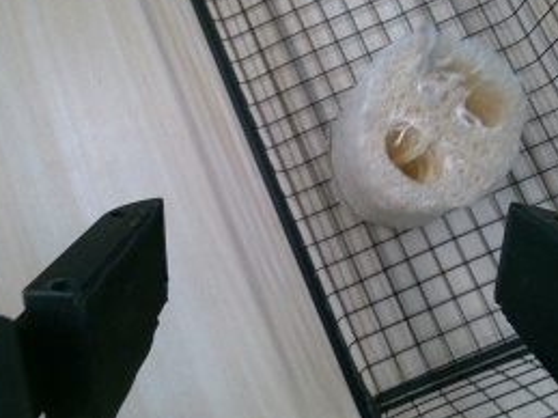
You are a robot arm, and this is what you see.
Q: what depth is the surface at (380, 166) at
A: The depth is 15.6cm.
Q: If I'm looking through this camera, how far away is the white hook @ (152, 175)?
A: I'd need a view that shows the white hook, and this one doesn't.
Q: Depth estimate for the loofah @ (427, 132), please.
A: It's roughly 15.6cm from the lens.
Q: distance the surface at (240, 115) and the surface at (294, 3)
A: About 11.8cm apart.
